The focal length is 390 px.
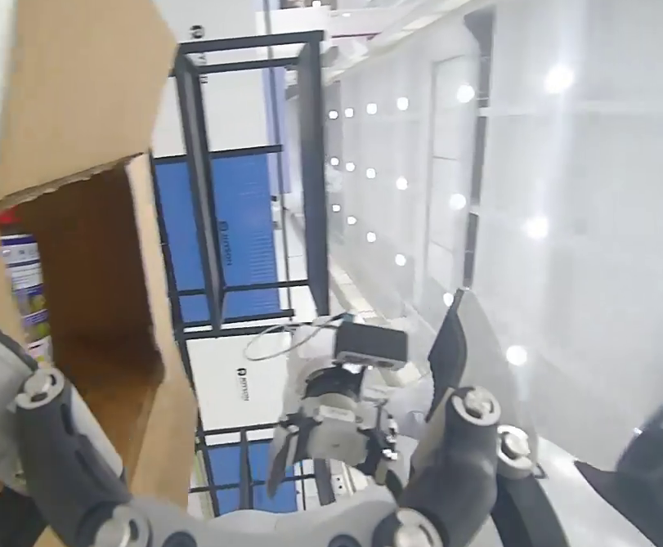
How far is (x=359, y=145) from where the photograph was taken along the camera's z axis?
7.427m

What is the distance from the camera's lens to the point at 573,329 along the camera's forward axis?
507.0 cm

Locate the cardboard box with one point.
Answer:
(91, 107)

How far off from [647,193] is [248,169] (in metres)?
3.858

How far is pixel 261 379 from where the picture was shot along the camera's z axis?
3568 mm

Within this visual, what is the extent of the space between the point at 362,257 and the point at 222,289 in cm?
641.0

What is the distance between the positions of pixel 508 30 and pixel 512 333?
385.8cm

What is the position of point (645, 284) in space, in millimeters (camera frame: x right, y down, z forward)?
(3103, 105, 4278)

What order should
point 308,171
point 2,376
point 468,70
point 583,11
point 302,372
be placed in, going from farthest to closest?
1. point 468,70
2. point 583,11
3. point 308,171
4. point 302,372
5. point 2,376

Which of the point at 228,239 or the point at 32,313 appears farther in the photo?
the point at 228,239

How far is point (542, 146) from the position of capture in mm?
5077

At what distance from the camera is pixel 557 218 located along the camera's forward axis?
5.091 metres

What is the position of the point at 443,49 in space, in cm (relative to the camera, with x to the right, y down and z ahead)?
(157.3, -315.4, 576.4)

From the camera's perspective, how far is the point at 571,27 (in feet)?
14.555

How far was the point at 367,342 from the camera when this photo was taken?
37.5 centimetres

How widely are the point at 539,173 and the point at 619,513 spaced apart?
5392 mm

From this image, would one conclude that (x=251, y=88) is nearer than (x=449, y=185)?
Yes

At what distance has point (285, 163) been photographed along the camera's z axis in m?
3.225
